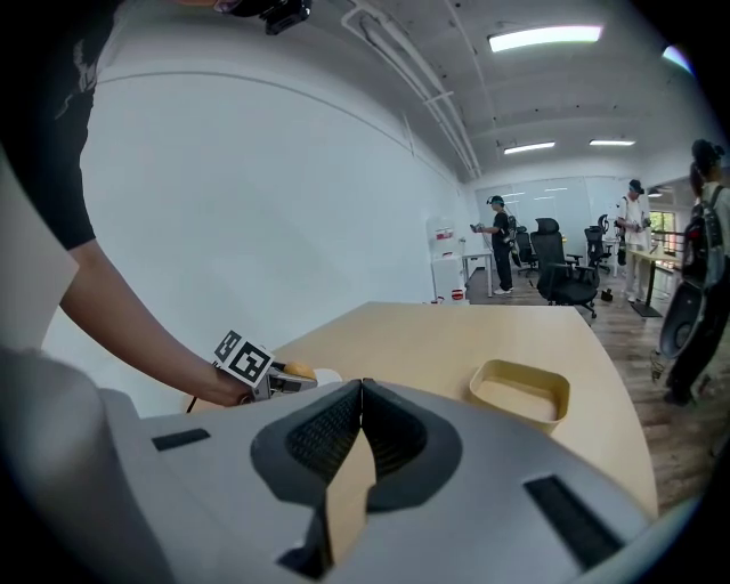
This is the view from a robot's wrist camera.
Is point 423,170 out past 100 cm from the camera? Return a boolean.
True
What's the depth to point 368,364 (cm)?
44.8 cm.
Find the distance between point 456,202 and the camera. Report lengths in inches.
116.9 in.
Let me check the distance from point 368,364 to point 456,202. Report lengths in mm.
3706 mm.
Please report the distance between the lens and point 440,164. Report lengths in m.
2.366 m.
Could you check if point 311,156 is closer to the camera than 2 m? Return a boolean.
True
